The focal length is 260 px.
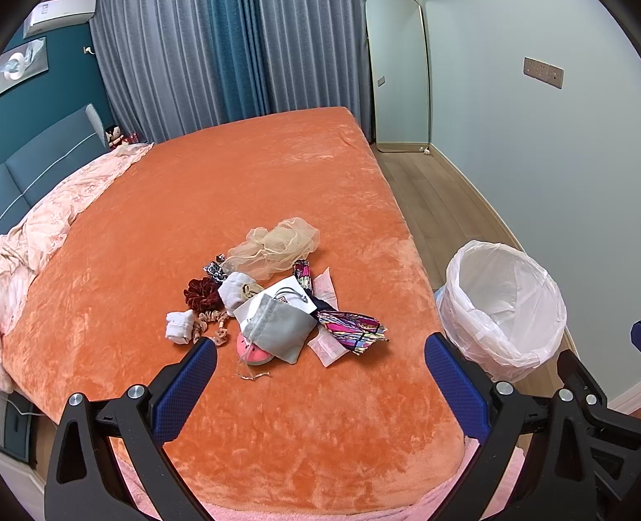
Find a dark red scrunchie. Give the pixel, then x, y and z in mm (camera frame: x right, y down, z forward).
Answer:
(202, 293), at (-217, 60, 432)

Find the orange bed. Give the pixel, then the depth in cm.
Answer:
(277, 191), 68.1 cm

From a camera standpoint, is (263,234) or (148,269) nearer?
(263,234)

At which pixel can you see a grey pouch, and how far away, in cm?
[277, 328], 33.4 cm

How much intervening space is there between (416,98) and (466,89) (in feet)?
2.050

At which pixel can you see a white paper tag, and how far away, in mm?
[289, 295], 370 mm

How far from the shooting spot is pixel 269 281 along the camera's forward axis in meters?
0.460

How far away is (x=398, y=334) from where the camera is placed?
35.4cm

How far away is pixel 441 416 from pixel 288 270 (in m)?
0.352

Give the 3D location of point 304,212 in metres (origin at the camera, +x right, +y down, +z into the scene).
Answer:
(-0.038, -0.112, 0.595)

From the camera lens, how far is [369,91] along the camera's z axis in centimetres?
170.4

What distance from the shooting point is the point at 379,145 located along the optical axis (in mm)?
1990

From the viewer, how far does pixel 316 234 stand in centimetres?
46.8

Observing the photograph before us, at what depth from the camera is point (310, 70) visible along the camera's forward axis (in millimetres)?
1571

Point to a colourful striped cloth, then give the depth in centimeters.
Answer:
(353, 326), 33.0 centimeters

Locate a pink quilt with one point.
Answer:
(37, 224)

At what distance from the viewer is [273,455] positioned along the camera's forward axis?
9.68 inches

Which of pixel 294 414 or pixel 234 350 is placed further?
pixel 234 350

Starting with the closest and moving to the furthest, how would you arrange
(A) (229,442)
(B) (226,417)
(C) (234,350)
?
1. (A) (229,442)
2. (B) (226,417)
3. (C) (234,350)

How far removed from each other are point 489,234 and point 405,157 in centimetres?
102.4

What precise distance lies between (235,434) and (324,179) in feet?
2.121

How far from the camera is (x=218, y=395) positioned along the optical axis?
308 mm

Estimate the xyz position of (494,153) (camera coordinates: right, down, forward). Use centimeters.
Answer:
(98.2, -60.3, 109.3)
